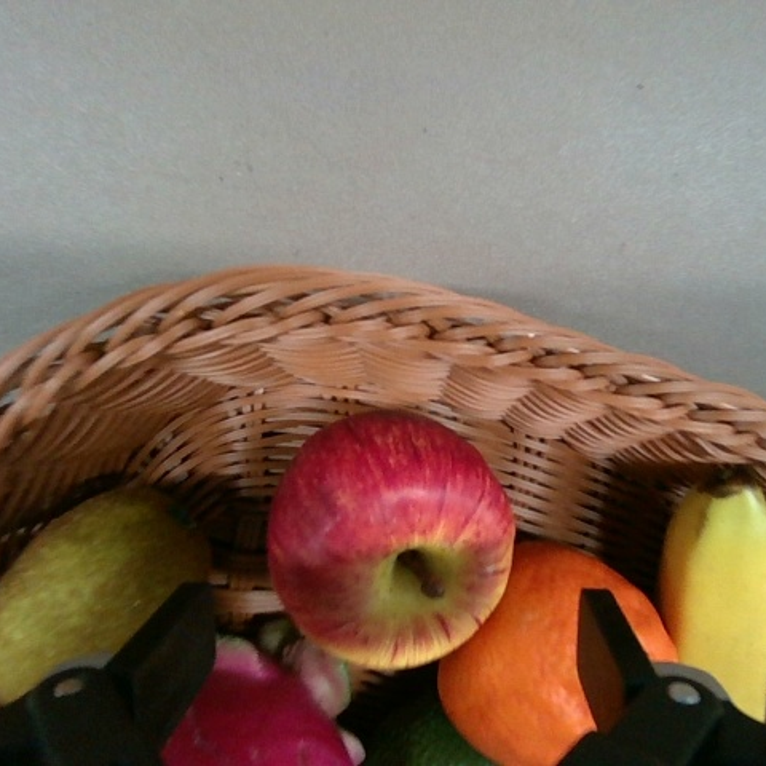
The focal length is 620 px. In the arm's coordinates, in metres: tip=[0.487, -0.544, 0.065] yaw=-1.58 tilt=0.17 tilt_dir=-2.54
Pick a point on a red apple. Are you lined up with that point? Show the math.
Red apple: at (391, 536)
Spot straight below the gripper: (396, 620)
Gap right in the picture ≈ 0.000 m
Gap up in the picture ≈ 0.026 m
Picture right, in the arm's axes = (cos(yaw), sin(yaw)) = (cos(-1.58), sin(-1.58)) = (-0.009, -1.000)
Picture up, in the arm's axes = (-sin(yaw), cos(yaw)) = (1.000, -0.009)
Move = gap right × picture right + gap up × picture up = 0.000 × (-0.009, -1.000) + 0.026 × (1.000, -0.009) = (0.026, 0.000) m
Target = tip + move = (0.487, -0.544) + (0.026, 0.000) = (0.513, -0.544) m
Distance to move = √(0.026² + 0.000²) = 0.026 m
Lined up (within 0.02 m)? 0.026 ≥ 0.02, so no
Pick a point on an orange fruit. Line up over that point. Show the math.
Orange fruit: at (536, 671)
Spot straight below the gripper: (396, 620)
Gap right in the picture ≈ 0.039 m
Gap up in the picture ≈ -0.020 m
Picture right, in the arm's axes = (cos(yaw), sin(yaw)) = (cos(-1.58), sin(-1.58)) = (-0.009, -1.000)
Picture up, in the arm's axes = (-sin(yaw), cos(yaw)) = (1.000, -0.009)
Move = gap right × picture right + gap up × picture up = 0.039 × (-0.009, -1.000) + (-0.020) × (1.000, -0.009) = (-0.020, -0.039) m
Target = tip + move = (0.487, -0.544) + (-0.020, -0.039) = (0.467, -0.583) m
Distance to move = √((-0.020)² + (-0.039)²) = 0.044 m
Lined up already (within 0.02 m)? 0.044 ≥ 0.02, so no
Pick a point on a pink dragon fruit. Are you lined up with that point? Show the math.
Pink dragon fruit: at (248, 717)
Spot straight below the gripper: (396, 620)
Gap right in the picture ≈ -0.042 m
Gap up in the picture ≈ -0.026 m
Picture right, in the arm's axes = (cos(yaw), sin(yaw)) = (cos(-1.58), sin(-1.58)) = (-0.009, -1.000)
Picture up, in the arm's axes = (-sin(yaw), cos(yaw)) = (1.000, -0.009)
Move = gap right × picture right + gap up × picture up = -0.042 × (-0.009, -1.000) + (-0.026) × (1.000, -0.009) = (-0.026, 0.042) m
Target = tip + move = (0.487, -0.544) + (-0.026, 0.042) = (0.461, -0.502) m
Distance to move = √((-0.026)² + 0.042²) = 0.049 m
Lined up (within 0.02 m)? 0.049 ≥ 0.02, so no
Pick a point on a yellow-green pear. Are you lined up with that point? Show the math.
Yellow-green pear: at (80, 583)
Spot straight below the gripper: (396, 620)
Gap right in the picture ≈ -0.082 m
Gap up in the picture ≈ 0.014 m
Picture right, in the arm's axes = (cos(yaw), sin(yaw)) = (cos(-1.58), sin(-1.58)) = (-0.009, -1.000)
Picture up, in the arm's axes = (-sin(yaw), cos(yaw)) = (1.000, -0.009)
Move = gap right × picture right + gap up × picture up = -0.082 × (-0.009, -1.000) + 0.014 × (1.000, -0.009) = (0.015, 0.082) m
Target = tip + move = (0.487, -0.544) + (0.015, 0.082) = (0.502, -0.462) m
Distance to move = √(0.015² + 0.082²) = 0.083 m
Lined up (within 0.02 m)? 0.083 ≥ 0.02, so no
